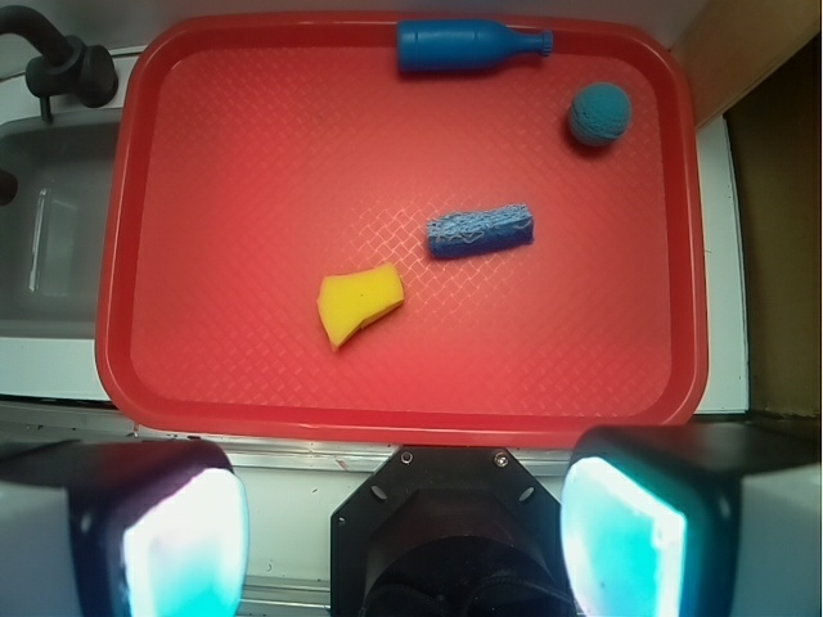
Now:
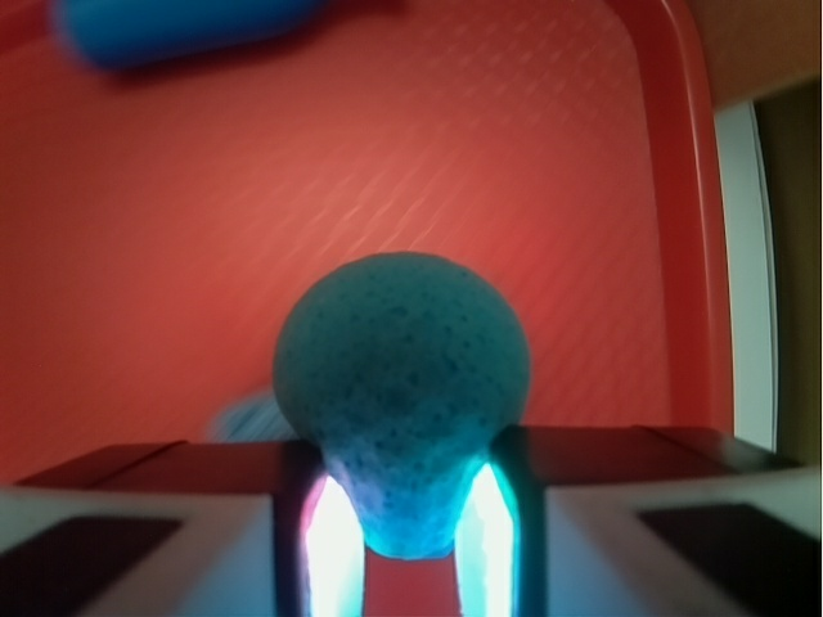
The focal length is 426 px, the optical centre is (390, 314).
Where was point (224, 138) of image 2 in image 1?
[424, 109]
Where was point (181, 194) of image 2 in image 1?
[399, 133]
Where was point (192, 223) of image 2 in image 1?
[402, 147]
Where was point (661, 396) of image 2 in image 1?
[660, 277]
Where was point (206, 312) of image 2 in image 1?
[402, 192]
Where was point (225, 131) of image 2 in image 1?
[426, 106]
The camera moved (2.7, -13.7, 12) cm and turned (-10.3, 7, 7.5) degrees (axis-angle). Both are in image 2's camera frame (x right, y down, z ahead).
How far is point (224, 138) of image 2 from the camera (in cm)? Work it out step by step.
Match in image 1: (424, 109)
Lens distortion: small
Corrected for the turn = (424, 109) rotated by (10.3, -7, -7.5) degrees = (337, 5)
Parallax in y = 5 − 138 = -133 px
Pixels from centre = 5 − 314 = -309 px
Depth = (focal length × move down − pixels from centre × move ahead) / parallax = (426 × (-13.7) − (-309) × 12) / (-133) = (-5836.2 − (-3708)) / (-133) = -2128.2 / (-133) = 16.0 cm
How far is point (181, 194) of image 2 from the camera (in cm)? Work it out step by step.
Match in image 1: (399, 133)
Lens distortion: small
Corrected for the turn = (399, 133) rotated by (10.3, -7, -7.5) degrees = (313, 36)
Parallax in y = 36 − 194 = -158 px
Pixels from centre = 36 − 314 = -278 px
Depth = (focal length × move down − pixels from centre × move ahead) / parallax = (426 × (-13.7) − (-278) × 12) / (-158) = (-5836.2 − (-3336)) / (-158) = -2500.2 / (-158) = 15.8 cm
